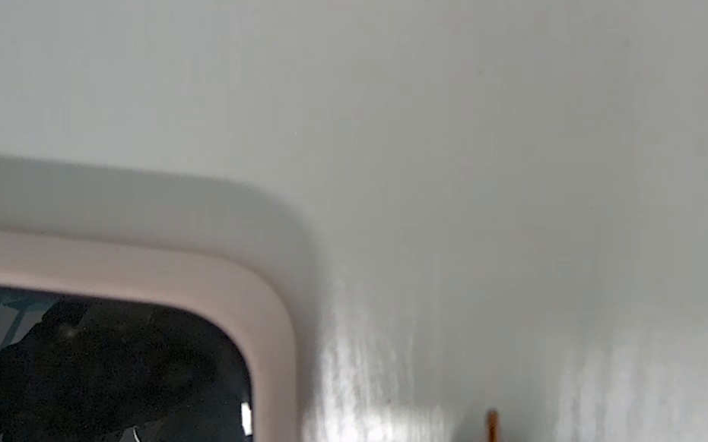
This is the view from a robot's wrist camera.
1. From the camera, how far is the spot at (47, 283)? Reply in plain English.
It's about 8 cm away.
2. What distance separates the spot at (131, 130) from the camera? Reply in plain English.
Roughly 9 cm.
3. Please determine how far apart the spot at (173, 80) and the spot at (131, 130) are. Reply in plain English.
Approximately 1 cm.
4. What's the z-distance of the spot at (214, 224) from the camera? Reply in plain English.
Roughly 9 cm.
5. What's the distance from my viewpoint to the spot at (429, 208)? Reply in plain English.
Maybe 8 cm.
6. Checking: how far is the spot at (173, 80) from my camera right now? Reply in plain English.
8 cm, roughly.
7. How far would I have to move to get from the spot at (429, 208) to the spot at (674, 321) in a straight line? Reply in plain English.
Somewhere around 4 cm.
